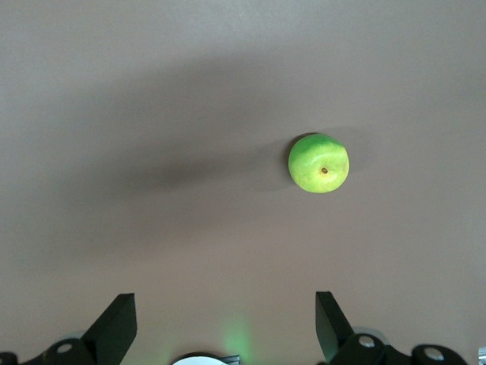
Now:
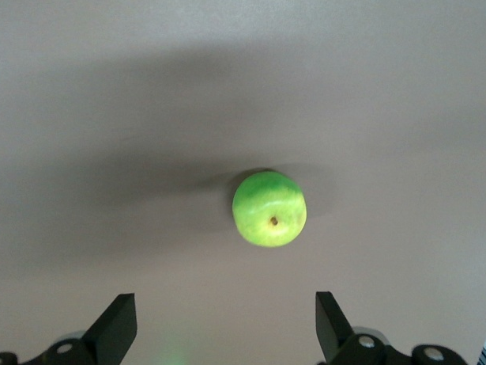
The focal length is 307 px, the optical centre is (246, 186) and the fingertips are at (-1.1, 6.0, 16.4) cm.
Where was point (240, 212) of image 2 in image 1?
[297, 165]
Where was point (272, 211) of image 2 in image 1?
[323, 162]
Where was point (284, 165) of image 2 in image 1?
[326, 129]
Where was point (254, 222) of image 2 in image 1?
[309, 172]
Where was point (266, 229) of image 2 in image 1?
[319, 177]
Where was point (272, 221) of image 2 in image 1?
[322, 170]
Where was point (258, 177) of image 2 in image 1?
[308, 138]
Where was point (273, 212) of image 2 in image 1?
[323, 163]
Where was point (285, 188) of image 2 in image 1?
[332, 143]
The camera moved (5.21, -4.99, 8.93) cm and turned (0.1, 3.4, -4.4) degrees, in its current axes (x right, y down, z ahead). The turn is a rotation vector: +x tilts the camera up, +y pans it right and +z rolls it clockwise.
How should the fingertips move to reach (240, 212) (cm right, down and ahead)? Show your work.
Match in image 1: (297, 165)
Lens distortion: small
Without the rotation = (297, 165) rotated by (-0.1, -3.4, 4.4) degrees = (280, 169)
Shift in y = 169 − 212 = -43 px
Pixels from centre = 169 − 186 = -17 px
Depth = (focal length × move down − pixels from centre × move ahead) / shift = (307 × (-4.99) − (-17) × 8.93) / (-43) = (-1531.93 − (-151.81)) / (-43) = -1380.12 / (-43) = 32.1 cm
Right of the camera = (x − centre x) × depth / focal length = (240 − 246) × 32.1 / 307 = -0.6 cm
Down from the camera = (y − centre y) × depth / focal length = (212 − 186) × 32.1 / 307 = 2.7 cm
Offset = (right, down, depth) − fingertips = (-0.6, 2.7, 32.1) − (-1.1, 6.0, 16.4) = (0.5, -3.3, 15.7) cm
Between the fingers? no
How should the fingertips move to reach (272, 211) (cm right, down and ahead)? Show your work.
Match in image 1: (323, 162)
Lens distortion: small
Without the rotation = (323, 162) rotated by (-0.1, -3.4, 4.4) degrees = (305, 168)
Shift in y = 168 − 211 = -43 px
Pixels from centre = 168 − 186 = -18 px
Depth = (focal length × move down − pixels from centre × move ahead) / shift = (307 × (-4.99) − (-18) × 8.93) / (-43) = (-1531.93 − (-160.74)) / (-43) = -1371.19 / (-43) = 31.9 cm
Right of the camera = (x − centre x) × depth / focal length = (272 − 246) × 31.9 / 307 = 2.7 cm
Down from the camera = (y − centre y) × depth / focal length = (211 − 186) × 31.9 / 307 = 2.6 cm
Offset = (right, down, depth) − fingertips = (2.7, 2.6, 31.9) − (-1.1, 6.0, 16.4) = (3.8, -3.4, 15.5) cm
Between the fingers? no
